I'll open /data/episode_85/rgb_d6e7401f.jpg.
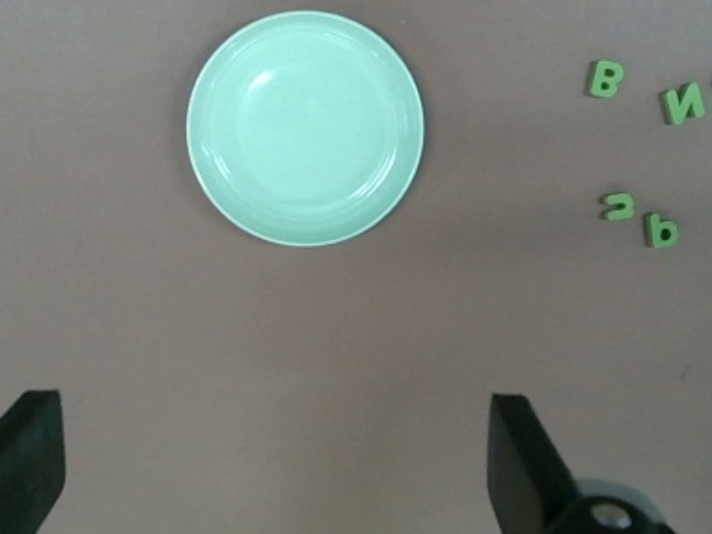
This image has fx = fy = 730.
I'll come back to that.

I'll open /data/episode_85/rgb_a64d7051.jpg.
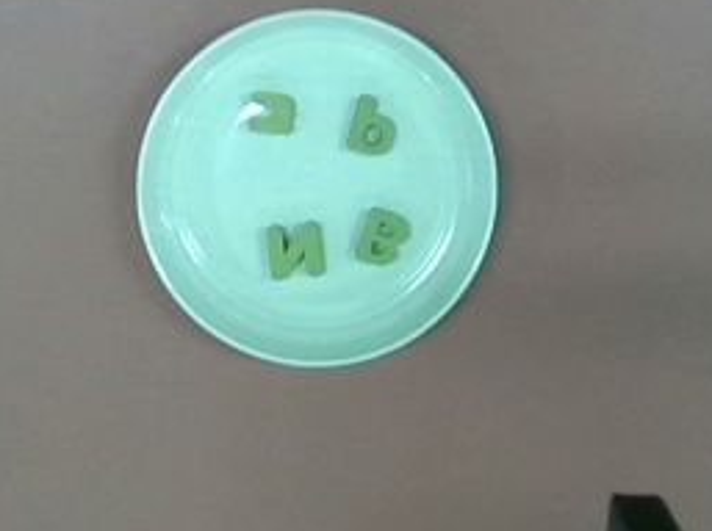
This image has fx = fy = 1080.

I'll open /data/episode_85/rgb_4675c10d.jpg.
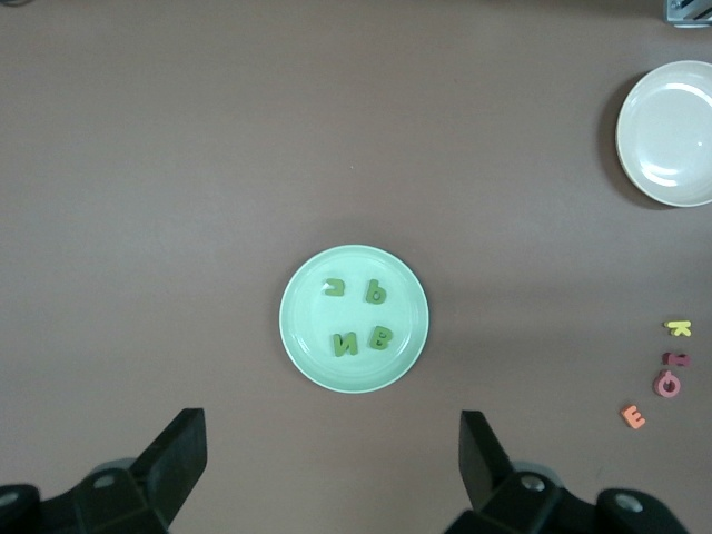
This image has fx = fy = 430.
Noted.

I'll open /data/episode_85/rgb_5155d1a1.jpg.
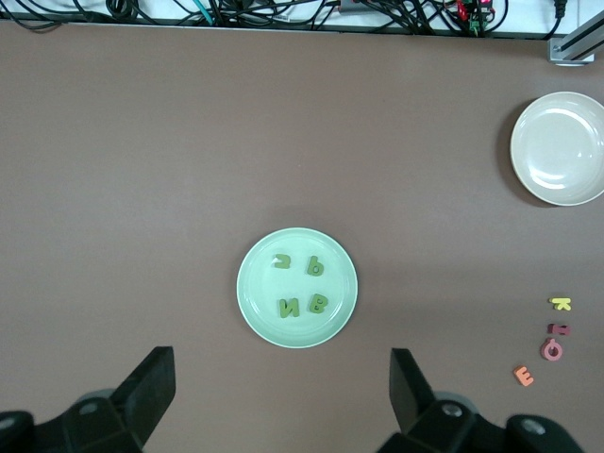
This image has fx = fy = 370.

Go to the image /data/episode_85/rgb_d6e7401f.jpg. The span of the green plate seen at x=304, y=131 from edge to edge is 201 mm.
